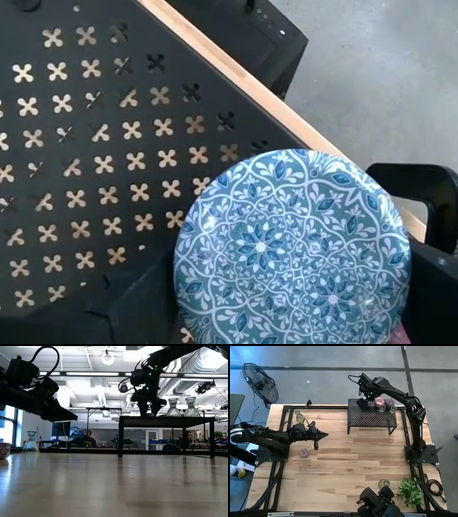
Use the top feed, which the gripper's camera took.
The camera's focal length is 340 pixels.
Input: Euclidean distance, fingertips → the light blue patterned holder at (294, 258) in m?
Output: approx. 0.024 m
